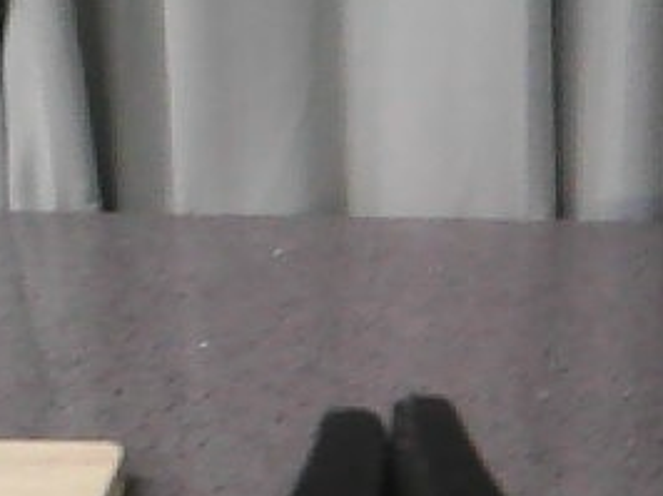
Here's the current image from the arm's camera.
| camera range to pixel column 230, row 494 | 0.501 m |
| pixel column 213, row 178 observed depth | 0.800 m |
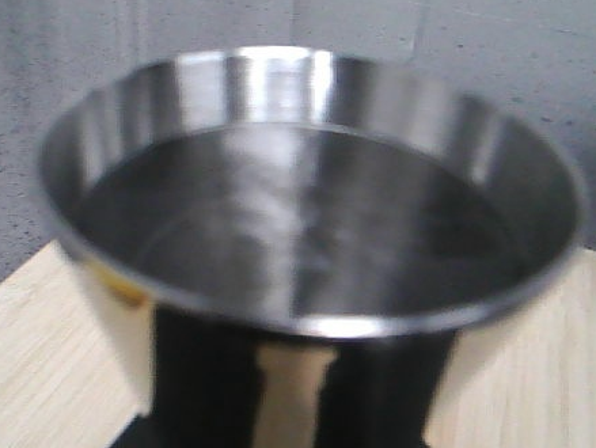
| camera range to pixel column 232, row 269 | 0.112 m |
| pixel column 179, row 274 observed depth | 0.108 m |
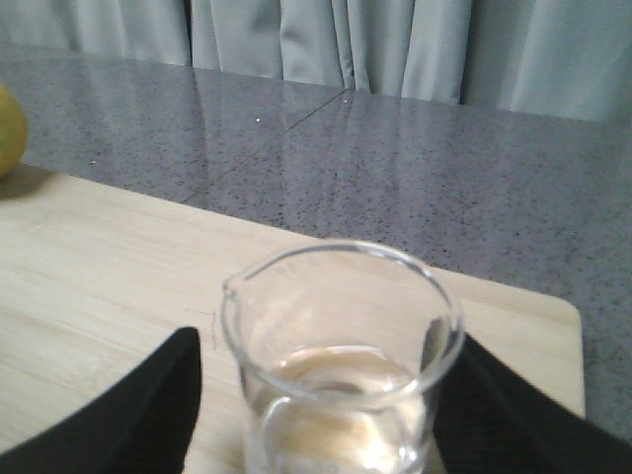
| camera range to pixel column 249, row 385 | 0.111 m |
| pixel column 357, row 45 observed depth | 0.505 m |
